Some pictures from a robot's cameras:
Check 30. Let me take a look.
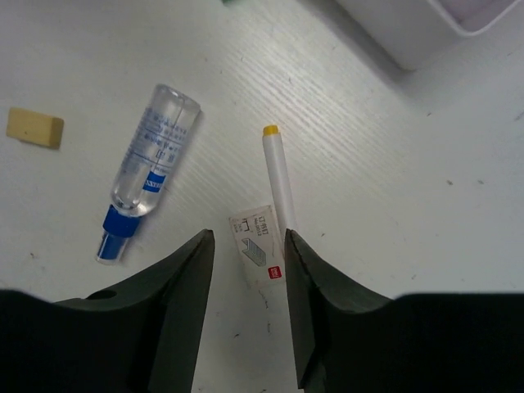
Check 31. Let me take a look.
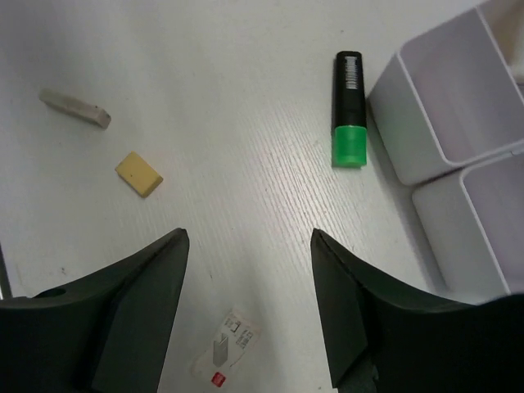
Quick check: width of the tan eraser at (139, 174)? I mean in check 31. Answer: About 1 in.
